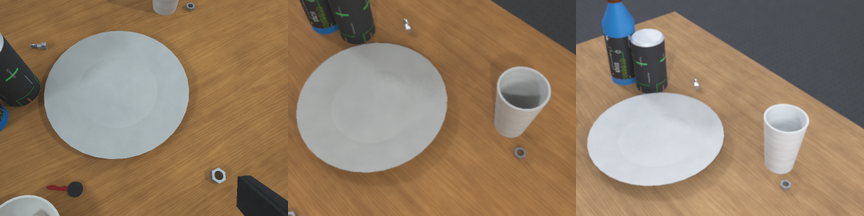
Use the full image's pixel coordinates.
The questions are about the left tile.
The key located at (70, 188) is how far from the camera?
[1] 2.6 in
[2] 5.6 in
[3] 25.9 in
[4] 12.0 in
4
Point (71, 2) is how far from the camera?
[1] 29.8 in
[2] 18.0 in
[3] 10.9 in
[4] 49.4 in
2
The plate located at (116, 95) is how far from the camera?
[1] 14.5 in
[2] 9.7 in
1
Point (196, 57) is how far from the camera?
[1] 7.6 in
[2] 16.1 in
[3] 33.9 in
2
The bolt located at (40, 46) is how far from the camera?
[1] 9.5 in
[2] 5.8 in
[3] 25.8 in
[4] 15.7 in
4
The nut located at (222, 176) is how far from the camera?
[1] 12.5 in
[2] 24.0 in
1
